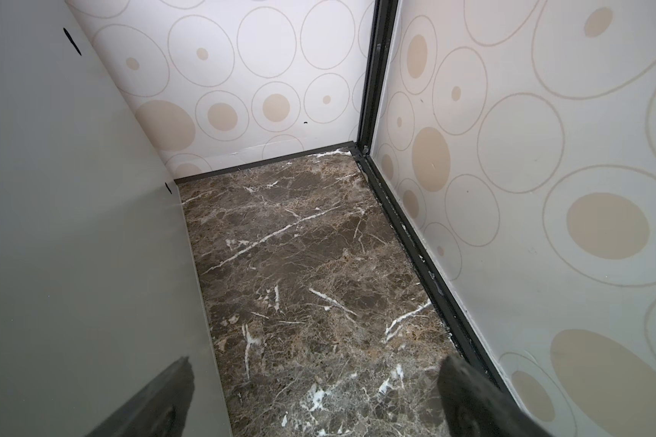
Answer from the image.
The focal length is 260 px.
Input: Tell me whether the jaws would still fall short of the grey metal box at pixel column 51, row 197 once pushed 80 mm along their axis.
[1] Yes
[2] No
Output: [1] Yes
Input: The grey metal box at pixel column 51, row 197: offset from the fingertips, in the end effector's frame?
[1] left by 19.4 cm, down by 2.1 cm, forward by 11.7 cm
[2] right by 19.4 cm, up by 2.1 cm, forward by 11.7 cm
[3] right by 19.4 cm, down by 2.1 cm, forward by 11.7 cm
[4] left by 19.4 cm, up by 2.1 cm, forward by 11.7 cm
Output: [4] left by 19.4 cm, up by 2.1 cm, forward by 11.7 cm
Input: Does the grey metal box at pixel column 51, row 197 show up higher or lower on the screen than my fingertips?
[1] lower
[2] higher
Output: [2] higher
